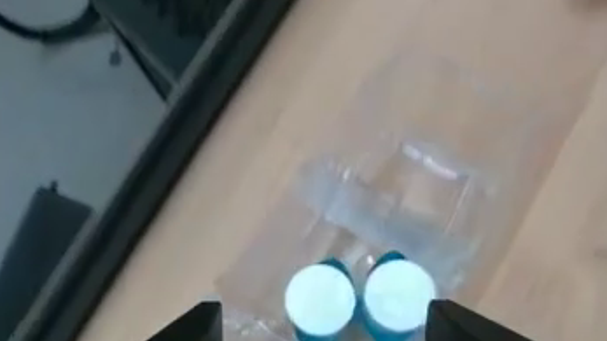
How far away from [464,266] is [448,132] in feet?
0.217

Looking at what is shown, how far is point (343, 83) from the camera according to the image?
294 mm

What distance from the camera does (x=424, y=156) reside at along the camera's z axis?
0.281m

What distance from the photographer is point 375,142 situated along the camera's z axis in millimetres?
284

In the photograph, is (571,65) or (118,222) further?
(571,65)

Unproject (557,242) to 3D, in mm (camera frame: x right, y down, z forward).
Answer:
(116, 33, 265)

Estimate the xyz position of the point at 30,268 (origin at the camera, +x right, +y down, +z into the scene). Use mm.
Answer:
(-298, 107, 593)

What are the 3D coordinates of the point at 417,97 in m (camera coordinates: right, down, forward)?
(0.056, -0.036, 0.290)

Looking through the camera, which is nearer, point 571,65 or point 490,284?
point 490,284

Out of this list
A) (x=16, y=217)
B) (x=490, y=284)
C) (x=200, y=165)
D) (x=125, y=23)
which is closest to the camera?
(x=490, y=284)

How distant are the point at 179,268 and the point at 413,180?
12.1 centimetres

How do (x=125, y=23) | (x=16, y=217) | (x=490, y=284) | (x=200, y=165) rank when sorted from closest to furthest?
1. (x=490, y=284)
2. (x=200, y=165)
3. (x=125, y=23)
4. (x=16, y=217)

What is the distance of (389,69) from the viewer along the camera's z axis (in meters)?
0.295

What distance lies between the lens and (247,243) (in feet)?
0.891

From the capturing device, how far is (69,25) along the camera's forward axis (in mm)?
1205

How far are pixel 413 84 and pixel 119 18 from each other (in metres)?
0.450

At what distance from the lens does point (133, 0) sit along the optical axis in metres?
0.634

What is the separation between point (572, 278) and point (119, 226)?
0.690 ft

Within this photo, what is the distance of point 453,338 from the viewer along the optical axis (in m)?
0.091

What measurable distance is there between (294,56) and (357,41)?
0.033 metres

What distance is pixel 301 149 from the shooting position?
284mm

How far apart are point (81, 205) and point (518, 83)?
49.8 cm

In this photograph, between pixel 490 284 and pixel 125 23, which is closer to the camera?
pixel 490 284
